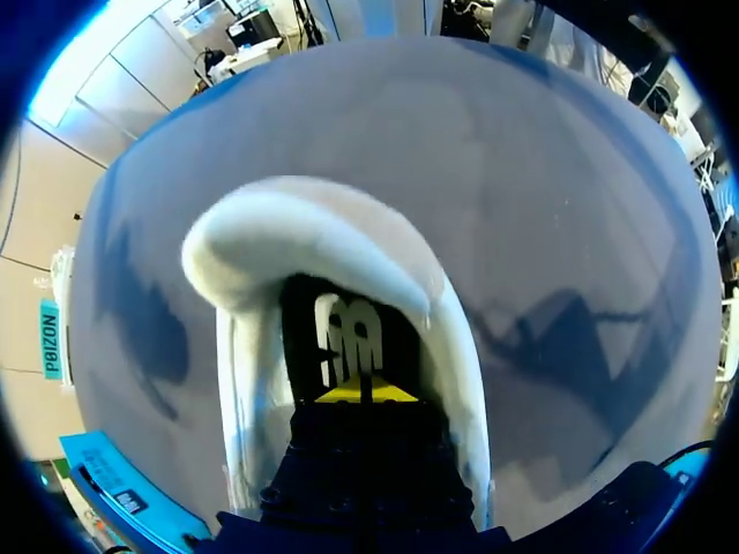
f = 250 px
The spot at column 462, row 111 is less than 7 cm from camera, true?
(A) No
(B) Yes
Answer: A
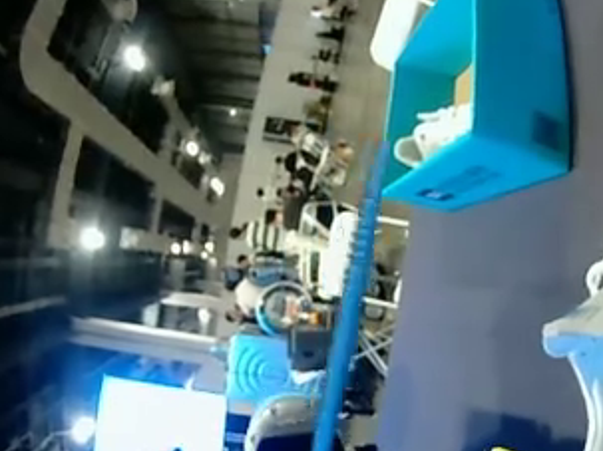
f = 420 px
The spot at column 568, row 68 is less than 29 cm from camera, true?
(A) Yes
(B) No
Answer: B
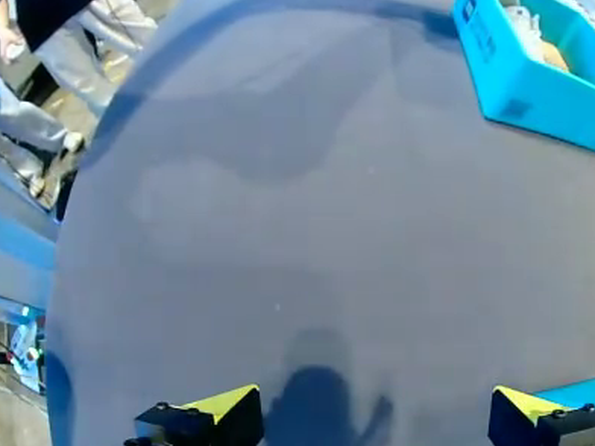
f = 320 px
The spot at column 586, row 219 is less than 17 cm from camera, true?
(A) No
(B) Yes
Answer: A
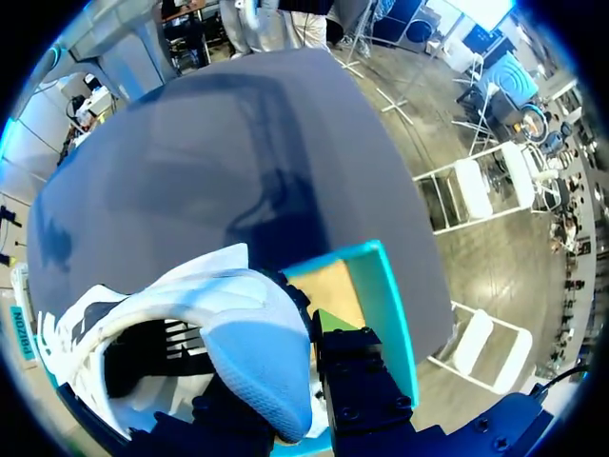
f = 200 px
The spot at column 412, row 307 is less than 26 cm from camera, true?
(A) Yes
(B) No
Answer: B
